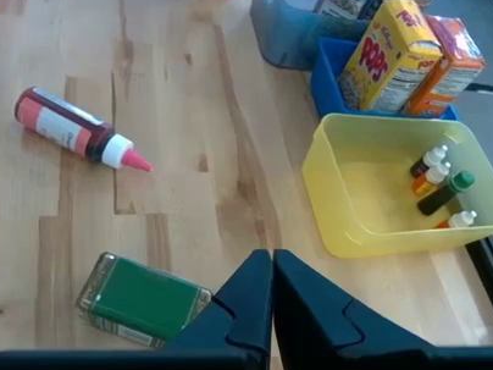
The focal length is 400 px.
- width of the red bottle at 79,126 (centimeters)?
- 3.4cm
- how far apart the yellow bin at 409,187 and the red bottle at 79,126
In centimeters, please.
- 34.6cm
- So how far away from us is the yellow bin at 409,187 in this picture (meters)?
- 0.446m
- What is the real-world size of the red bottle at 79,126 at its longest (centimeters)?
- 12.0cm
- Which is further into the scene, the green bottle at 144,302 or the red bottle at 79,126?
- The red bottle
